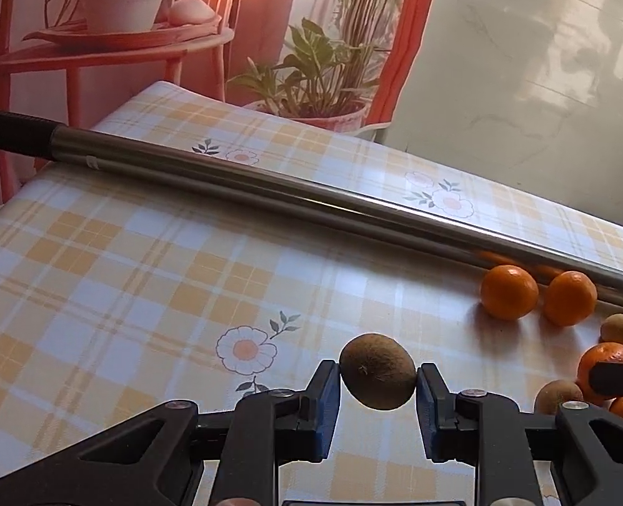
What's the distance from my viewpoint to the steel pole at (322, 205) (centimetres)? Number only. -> 31.4
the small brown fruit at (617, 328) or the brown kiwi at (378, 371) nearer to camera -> brown kiwi
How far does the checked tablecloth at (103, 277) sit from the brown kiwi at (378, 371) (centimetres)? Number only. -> 18.6
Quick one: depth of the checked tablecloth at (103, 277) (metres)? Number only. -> 0.257
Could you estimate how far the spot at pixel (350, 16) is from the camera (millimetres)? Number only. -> 896
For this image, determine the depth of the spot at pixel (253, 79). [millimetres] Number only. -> 886
